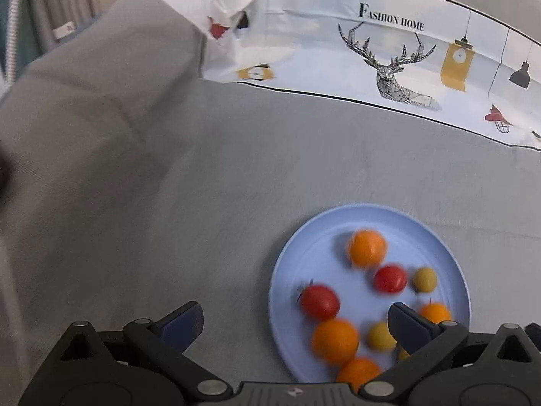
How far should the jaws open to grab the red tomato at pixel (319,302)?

Roughly 3.4 cm.

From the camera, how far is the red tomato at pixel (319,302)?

Roughly 22.2 cm.

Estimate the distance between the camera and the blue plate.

Roughly 26.0 cm.

